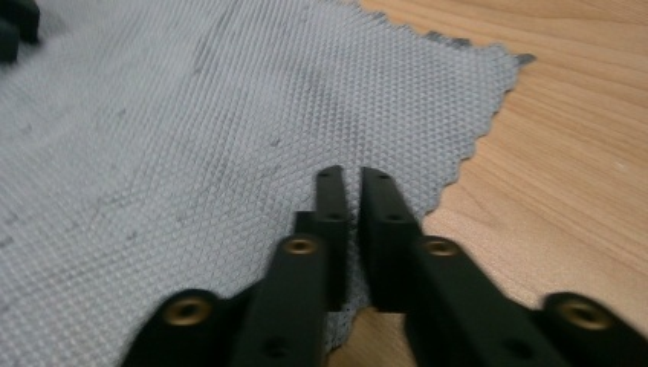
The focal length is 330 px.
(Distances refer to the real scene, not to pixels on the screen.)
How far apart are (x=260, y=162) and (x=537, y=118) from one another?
0.109 m

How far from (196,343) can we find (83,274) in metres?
0.063

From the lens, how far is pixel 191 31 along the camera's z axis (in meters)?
0.164

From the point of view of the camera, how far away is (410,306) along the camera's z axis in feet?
0.236

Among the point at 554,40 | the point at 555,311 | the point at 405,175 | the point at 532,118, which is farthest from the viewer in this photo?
the point at 554,40

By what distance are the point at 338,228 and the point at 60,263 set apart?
81mm

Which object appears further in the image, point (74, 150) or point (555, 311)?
point (74, 150)

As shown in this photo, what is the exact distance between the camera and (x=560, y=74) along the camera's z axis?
0.141 metres

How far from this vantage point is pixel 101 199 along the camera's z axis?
0.103 meters

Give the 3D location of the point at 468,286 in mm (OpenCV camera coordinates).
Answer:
(25, 18, 57)

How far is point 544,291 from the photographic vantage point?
100 millimetres

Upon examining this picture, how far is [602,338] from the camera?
1.97 inches

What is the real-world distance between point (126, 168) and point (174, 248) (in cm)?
3.8

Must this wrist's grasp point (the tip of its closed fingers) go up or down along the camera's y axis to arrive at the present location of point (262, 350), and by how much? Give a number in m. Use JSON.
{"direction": "down", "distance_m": 0.017}

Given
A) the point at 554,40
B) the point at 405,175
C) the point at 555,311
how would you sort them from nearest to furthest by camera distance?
the point at 555,311
the point at 405,175
the point at 554,40

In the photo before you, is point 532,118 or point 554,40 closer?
point 532,118

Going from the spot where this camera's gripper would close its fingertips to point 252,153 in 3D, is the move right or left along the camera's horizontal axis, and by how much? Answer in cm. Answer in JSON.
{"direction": "left", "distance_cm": 3.3}

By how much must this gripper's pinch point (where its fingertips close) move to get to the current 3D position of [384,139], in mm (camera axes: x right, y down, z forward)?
(12, -21, 2)

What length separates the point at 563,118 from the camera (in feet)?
0.426

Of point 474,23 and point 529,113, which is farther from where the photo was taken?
point 474,23

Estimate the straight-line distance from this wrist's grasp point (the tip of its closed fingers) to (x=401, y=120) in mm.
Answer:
36

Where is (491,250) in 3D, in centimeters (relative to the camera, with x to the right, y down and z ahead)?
(5.4, 2.2, 10.6)

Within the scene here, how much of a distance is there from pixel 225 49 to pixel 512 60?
0.130 metres

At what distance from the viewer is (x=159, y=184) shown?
10.6cm

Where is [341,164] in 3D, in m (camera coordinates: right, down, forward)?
(0.006, -0.006, 0.107)

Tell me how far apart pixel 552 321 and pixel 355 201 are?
0.185ft

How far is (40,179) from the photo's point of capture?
0.366ft
